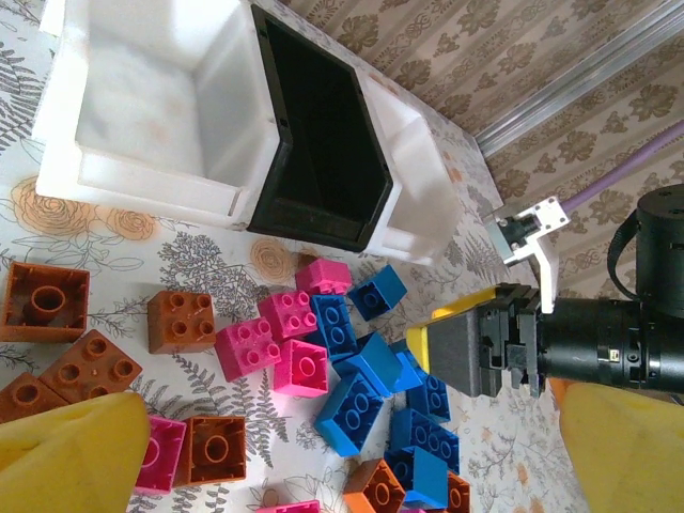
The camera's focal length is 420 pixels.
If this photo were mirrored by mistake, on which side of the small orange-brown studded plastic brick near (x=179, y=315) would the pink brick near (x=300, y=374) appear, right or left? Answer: left
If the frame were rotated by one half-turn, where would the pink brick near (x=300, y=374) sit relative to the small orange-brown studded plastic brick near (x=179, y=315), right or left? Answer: left
